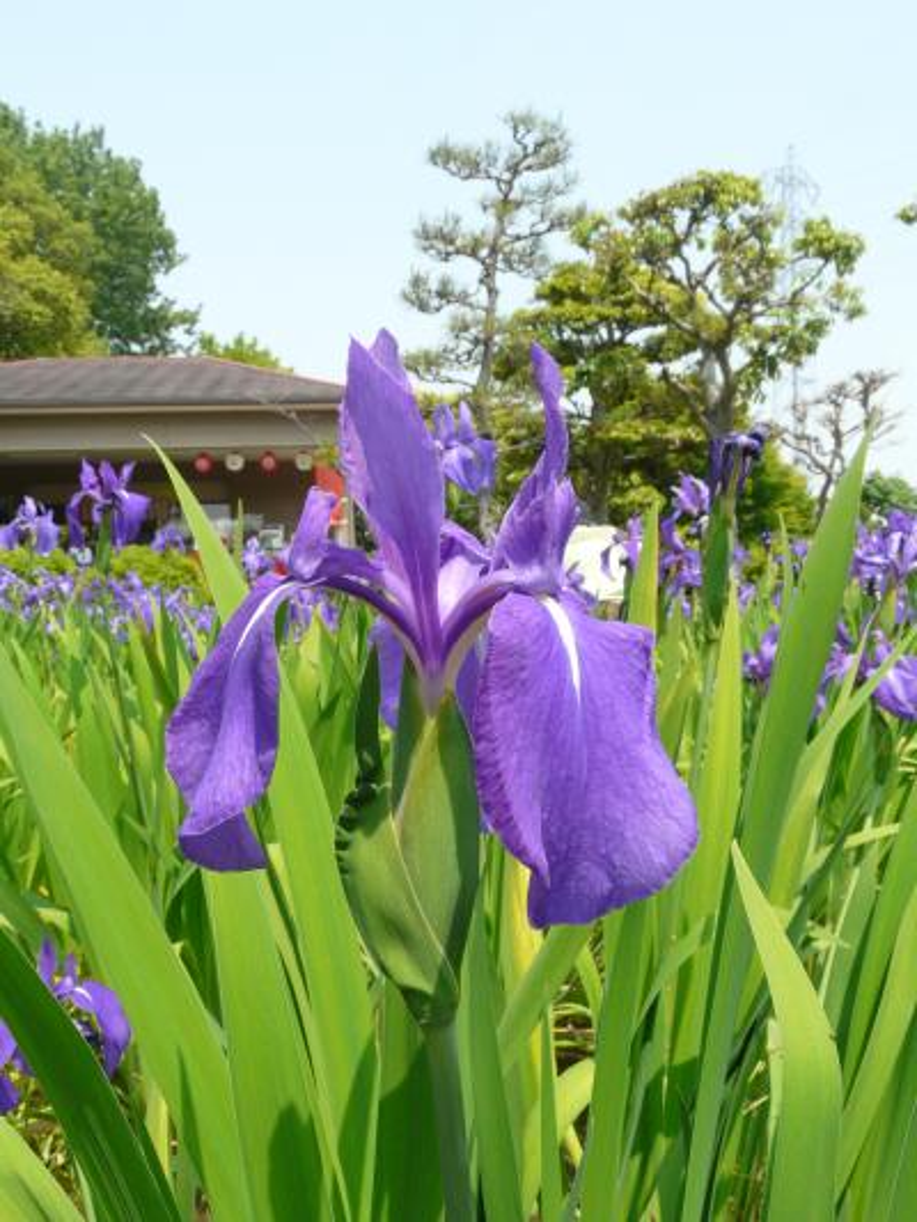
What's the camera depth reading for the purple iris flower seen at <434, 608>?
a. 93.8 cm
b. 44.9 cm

b

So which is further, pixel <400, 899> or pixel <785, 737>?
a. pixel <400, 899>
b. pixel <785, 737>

b

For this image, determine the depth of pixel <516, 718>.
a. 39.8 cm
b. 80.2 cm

a

